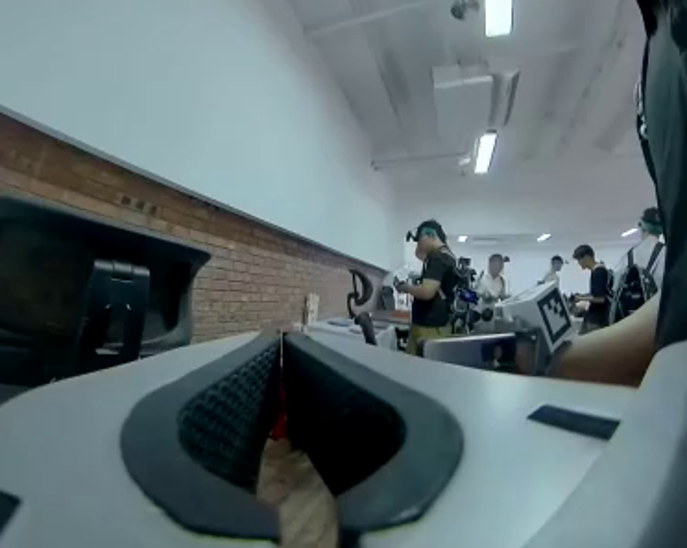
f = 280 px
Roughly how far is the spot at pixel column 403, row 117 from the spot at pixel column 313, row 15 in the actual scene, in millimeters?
Around 2054 millimeters.
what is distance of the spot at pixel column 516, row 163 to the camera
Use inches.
Approximately 179 inches.
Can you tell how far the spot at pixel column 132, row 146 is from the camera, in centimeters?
The spot at pixel column 132, row 146 sits about 73 centimeters away.
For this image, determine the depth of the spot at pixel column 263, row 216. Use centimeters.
Roughly 157 centimeters from the viewpoint.
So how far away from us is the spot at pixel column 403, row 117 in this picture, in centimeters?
Roughly 341 centimeters.
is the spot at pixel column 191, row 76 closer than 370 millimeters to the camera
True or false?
false
